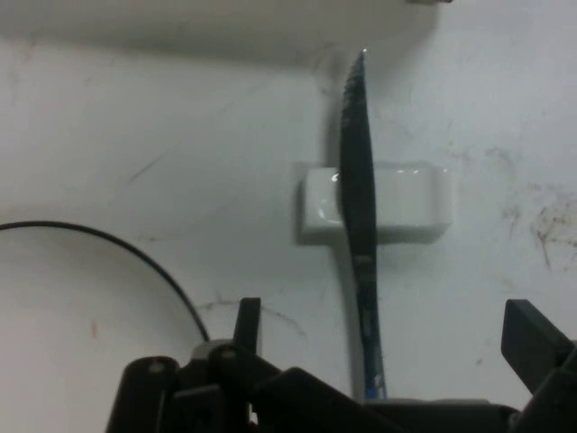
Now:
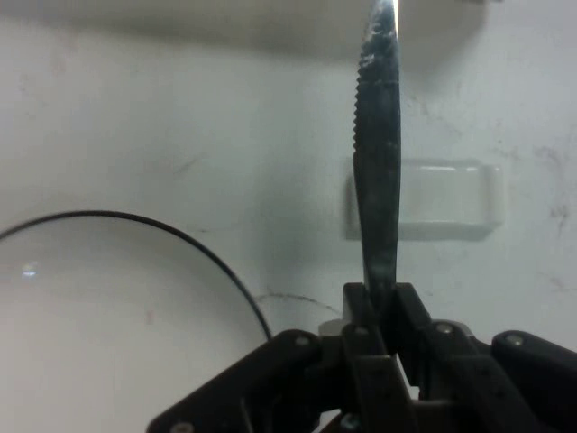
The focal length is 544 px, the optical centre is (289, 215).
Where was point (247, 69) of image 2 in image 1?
[200, 76]
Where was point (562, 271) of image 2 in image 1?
[513, 272]
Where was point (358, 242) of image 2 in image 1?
[313, 247]
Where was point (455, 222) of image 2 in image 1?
[404, 224]
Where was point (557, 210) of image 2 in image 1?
[509, 211]
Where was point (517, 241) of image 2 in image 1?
[468, 242]
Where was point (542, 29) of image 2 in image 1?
[494, 30]
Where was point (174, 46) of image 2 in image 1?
[128, 55]
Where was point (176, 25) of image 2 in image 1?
[130, 35]
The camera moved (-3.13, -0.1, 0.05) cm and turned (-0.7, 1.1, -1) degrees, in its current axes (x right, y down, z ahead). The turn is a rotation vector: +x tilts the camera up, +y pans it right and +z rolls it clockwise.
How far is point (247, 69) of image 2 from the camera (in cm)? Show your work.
Same point in image 1: (200, 76)
Lens distortion: small
Corrected for the turn = (200, 76) rotated by (0.7, -1.1, 1) degrees = (191, 67)
Shift in x = 191 - 247 = -56 px
Pixels from centre = 191 - 289 = -98 px
Depth = (focal length * move right - pixels from centre * move ahead) / shift = (544 * (-3.13) - (-98) * 0.05) / (-56) = (-1702.72 - (-4.9)) / (-56) = -1697.82 / (-56) = 30.3 cm
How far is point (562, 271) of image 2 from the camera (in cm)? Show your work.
Same point in image 1: (513, 272)
Lens distortion: small
Corrected for the turn = (513, 272) rotated by (0.7, -1.1, 1) degrees = (500, 269)
Shift in x = 500 - 562 = -62 px
Pixels from centre = 500 - 289 = 211 px
Depth = (focal length * move right - pixels from centre * move ahead) / shift = (544 * (-3.13) - 211 * 0.05) / (-62) = (-1702.72 - 10.55) / (-62) = -1713.27 / (-62) = 27.6 cm
